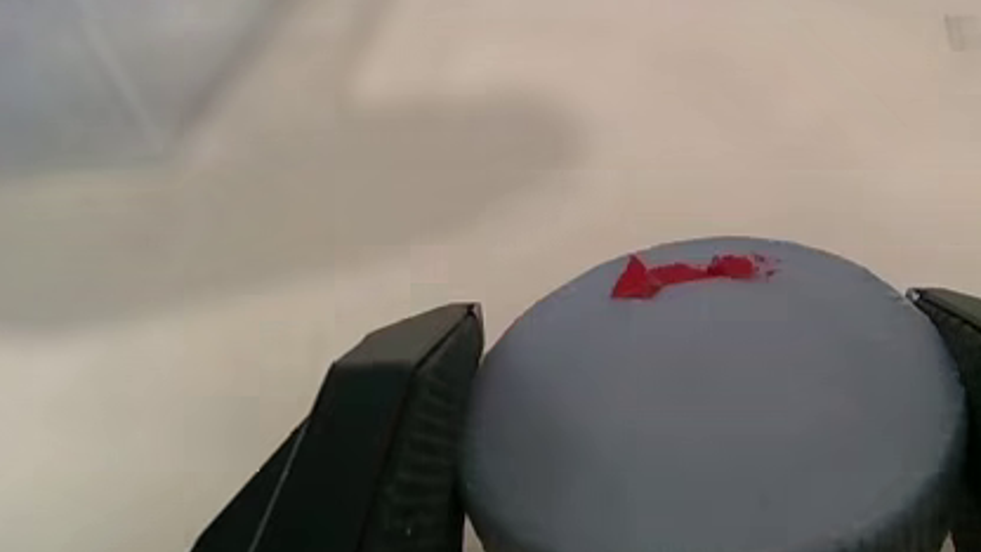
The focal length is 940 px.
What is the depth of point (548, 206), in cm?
19.3
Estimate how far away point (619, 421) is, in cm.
8.2
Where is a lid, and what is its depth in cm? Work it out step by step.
Location: (708, 437)
Endpoints: (463, 449), (963, 449)
Size in the image = 963 − 463 = 500 px
Physical size ≈ 4.3 cm
Depth = focal length × physical size ÷ size in the image = 940 × 4.3 ÷ 500 = 8.1 cm
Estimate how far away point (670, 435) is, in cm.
8.0
